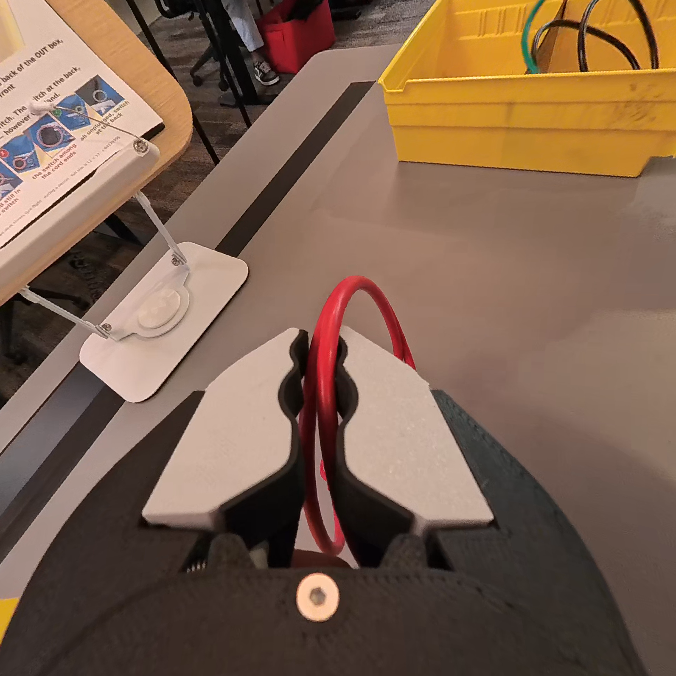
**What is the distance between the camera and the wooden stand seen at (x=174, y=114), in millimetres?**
337 millimeters

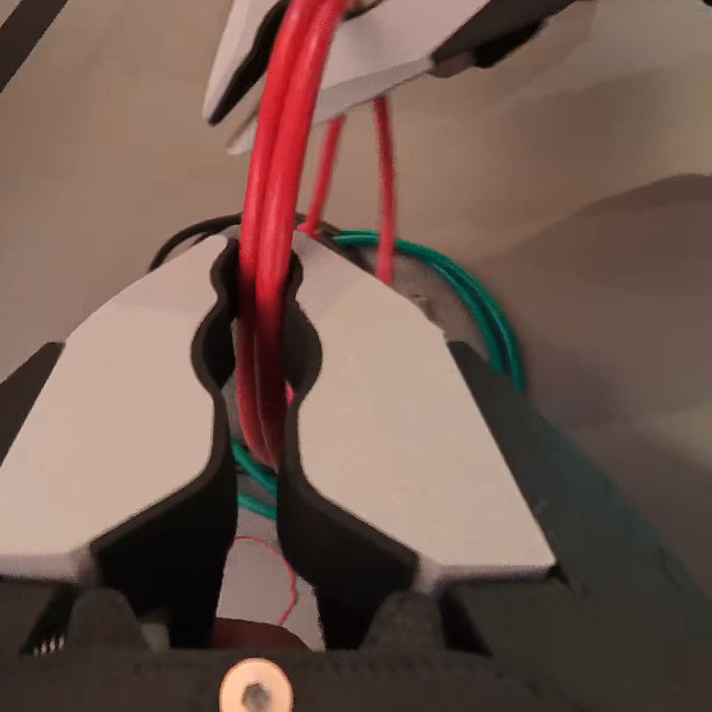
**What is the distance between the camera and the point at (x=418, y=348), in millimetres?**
96 millimeters

